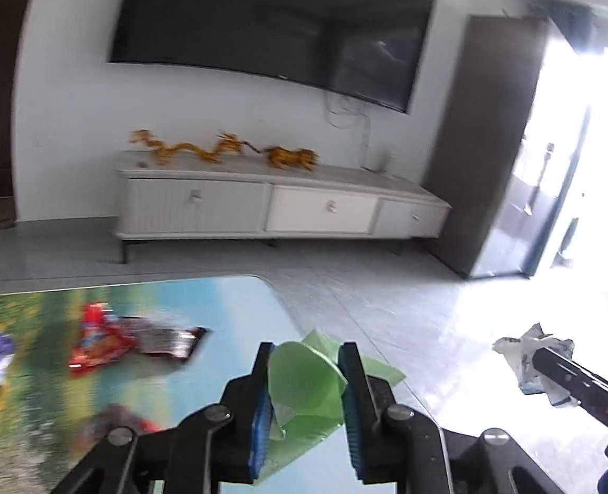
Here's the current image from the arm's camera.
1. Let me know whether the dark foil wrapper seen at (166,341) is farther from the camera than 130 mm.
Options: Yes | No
Yes
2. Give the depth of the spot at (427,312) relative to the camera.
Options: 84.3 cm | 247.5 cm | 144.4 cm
144.4 cm
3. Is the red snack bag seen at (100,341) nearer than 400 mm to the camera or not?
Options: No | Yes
Yes
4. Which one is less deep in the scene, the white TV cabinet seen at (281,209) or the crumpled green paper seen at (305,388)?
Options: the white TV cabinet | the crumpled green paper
the crumpled green paper
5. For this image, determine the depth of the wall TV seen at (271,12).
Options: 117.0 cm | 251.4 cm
117.0 cm
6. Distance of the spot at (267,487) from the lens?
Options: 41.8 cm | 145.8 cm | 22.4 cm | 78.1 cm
22.4 cm
